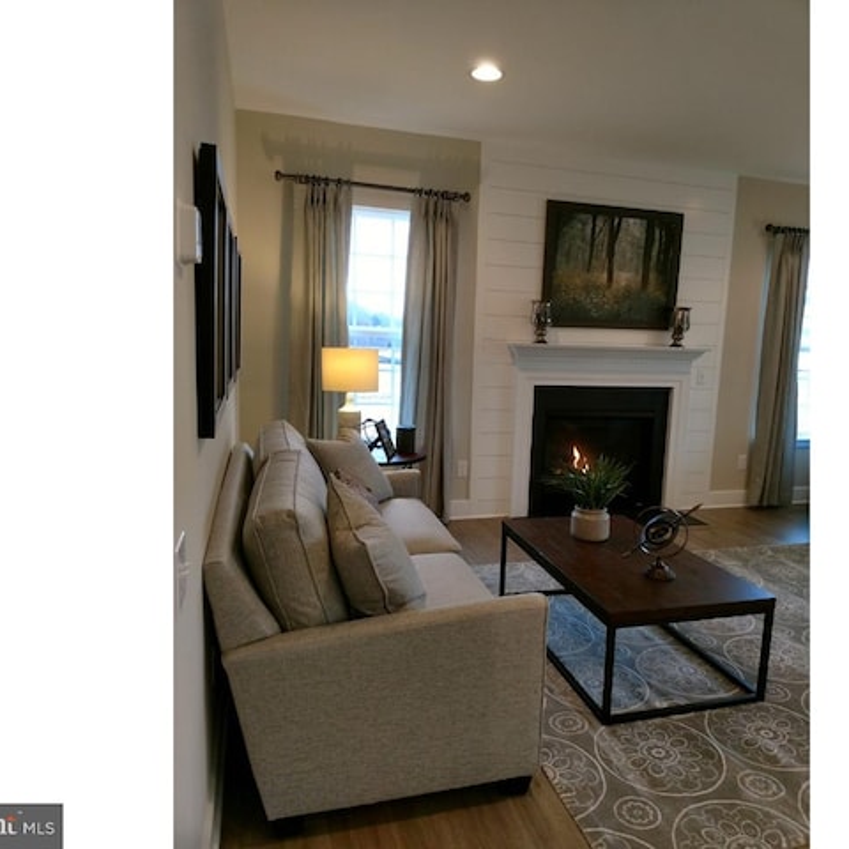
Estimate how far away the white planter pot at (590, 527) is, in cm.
315.8
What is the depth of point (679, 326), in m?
5.121
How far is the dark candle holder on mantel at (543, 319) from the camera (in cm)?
479.3
